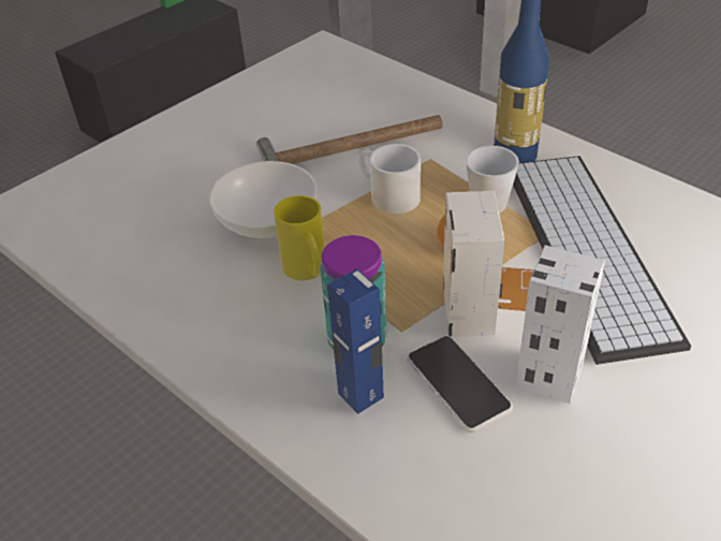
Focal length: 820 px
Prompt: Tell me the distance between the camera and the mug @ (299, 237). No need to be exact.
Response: Maybe 4 feet.

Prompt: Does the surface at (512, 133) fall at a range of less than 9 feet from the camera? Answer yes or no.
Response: Yes.

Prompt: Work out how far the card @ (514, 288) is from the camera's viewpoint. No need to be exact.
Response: Estimated at 4 feet.

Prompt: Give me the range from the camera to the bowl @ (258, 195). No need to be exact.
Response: It's roughly 4 feet from the lens.

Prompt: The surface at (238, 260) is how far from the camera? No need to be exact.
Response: 4 feet, roughly.

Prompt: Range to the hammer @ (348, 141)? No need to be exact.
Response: I'd say 5 feet.

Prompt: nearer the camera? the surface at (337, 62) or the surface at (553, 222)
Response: That would be the surface at (553, 222).

